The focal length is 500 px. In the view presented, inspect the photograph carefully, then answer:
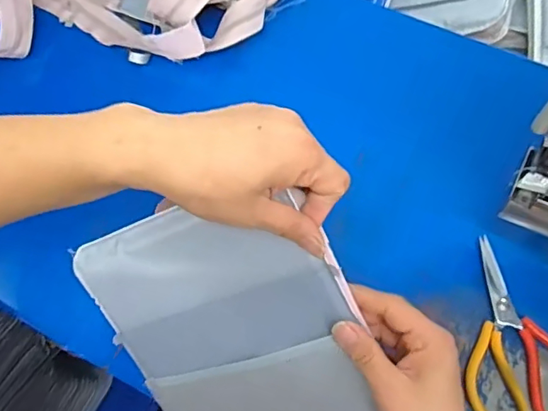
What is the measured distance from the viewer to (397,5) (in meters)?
0.961

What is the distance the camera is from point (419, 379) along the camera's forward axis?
353mm

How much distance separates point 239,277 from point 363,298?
102mm

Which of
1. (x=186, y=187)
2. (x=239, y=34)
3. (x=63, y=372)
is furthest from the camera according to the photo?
(x=63, y=372)

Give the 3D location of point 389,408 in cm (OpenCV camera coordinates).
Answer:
(8.6, 15.1, 35.8)

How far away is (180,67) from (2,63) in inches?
9.29

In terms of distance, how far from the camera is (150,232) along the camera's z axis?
0.411m

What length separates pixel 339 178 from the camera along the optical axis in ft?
1.082

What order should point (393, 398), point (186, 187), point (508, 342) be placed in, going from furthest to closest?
point (508, 342) → point (393, 398) → point (186, 187)

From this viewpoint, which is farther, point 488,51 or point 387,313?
point 488,51

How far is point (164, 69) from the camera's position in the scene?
66.4 cm

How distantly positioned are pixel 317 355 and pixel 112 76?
18.26 inches

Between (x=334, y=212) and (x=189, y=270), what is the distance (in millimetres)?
241

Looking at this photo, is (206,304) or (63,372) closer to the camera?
(206,304)

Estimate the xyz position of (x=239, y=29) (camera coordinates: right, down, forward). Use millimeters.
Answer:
(-42, -215, 658)

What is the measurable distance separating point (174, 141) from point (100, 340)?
305 millimetres

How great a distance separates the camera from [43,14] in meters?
0.687

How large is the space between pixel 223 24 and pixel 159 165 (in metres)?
0.412

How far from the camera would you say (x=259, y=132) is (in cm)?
30.8

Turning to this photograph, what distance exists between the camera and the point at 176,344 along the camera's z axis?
0.450m

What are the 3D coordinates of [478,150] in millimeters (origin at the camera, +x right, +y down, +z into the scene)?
(234, -61, 581)

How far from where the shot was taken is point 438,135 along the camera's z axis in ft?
1.997

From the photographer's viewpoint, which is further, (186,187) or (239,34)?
(239,34)
